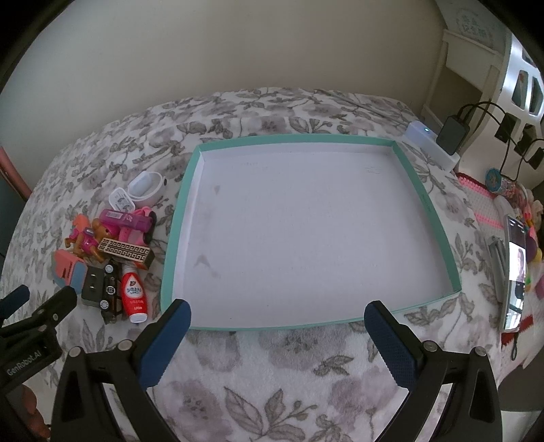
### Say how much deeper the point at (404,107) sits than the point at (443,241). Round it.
20 cm

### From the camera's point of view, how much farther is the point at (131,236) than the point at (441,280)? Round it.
4 cm

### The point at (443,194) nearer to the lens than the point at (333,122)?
yep

